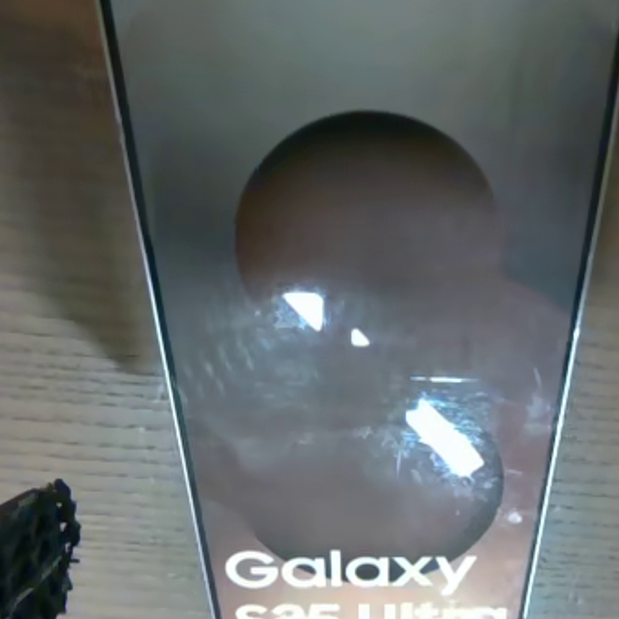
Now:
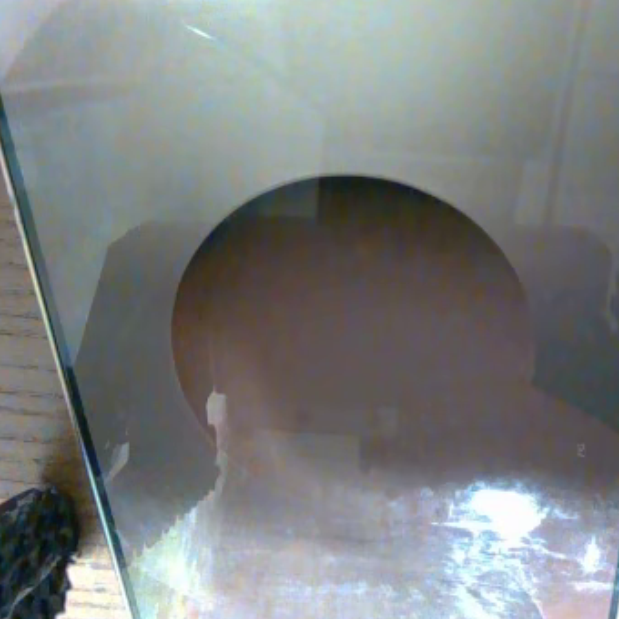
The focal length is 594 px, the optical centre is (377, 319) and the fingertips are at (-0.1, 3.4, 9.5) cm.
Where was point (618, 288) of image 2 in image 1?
[560, 198]
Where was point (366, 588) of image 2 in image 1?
[370, 433]
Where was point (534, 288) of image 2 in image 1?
[503, 199]
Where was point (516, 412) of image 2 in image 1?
[482, 297]
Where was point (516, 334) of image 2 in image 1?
[484, 236]
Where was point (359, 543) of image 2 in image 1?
[364, 396]
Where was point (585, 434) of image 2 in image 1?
[536, 310]
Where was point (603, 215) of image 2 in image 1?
[549, 140]
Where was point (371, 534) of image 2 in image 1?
[374, 389]
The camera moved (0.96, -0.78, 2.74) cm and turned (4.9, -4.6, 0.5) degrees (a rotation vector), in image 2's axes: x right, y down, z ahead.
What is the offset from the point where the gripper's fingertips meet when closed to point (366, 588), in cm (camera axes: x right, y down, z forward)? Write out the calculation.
Match in image 1: (370, 433)
Lens distortion: small
With the camera's turn undone = (370, 433) rotated by (-4.9, 4.6, -0.5) degrees = (419, 487)
Shift in y = 487 - 588 = -101 px
Pixels from centre = 487 - 319 = 168 px
Depth = (focal length * move down - pixels from centre * move ahead) / shift = (594 * (-0.78) - 168 * 2.74) / (-101) = (-463.32 - 460.32) / (-101) = -923.64 / (-101) = 9.1 cm
Right of the camera = (x - centre x) * depth / focal length = (366 - 377) * 9.1 / 594 = -0.2 cm
Down from the camera = (y - centre y) * depth / focal length = (588 - 319) * 9.1 / 594 = 4.1 cm
From the fingertips = (right, down, depth) - fingertips = (-0.2, 4.1, 9.1) - (-0.1, 3.4, 9.5) = (-0.1, 0.7, -0.4) cm
Between the fingers? yes
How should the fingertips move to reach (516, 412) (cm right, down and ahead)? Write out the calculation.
Match in image 1: (482, 297)
Lens distortion: small
With the camera's turn undone = (482, 297) rotated by (-4.9, 4.6, -0.5) degrees = (532, 347)
Shift in y = 347 - 412 = -65 px
Pixels from centre = 347 - 319 = 28 px
Depth = (focal length * move down - pixels from centre * move ahead) / shift = (594 * (-0.78) - 28 * 2.74) / (-65) = (-463.32 - 76.72) / (-65) = -540.04 / (-65) = 8.3 cm
Right of the camera = (x - centre x) * depth / focal length = (516 - 377) * 8.3 / 594 = 1.9 cm
Down from the camera = (y - centre y) * depth / focal length = (412 - 319) * 8.3 / 594 = 1.3 cm
From the fingertips = (right, down, depth) - fingertips = (1.9, 1.3, 8.3) - (-0.1, 3.4, 9.5) = (2.0, -2.1, -1.2) cm
Between the fingers? no
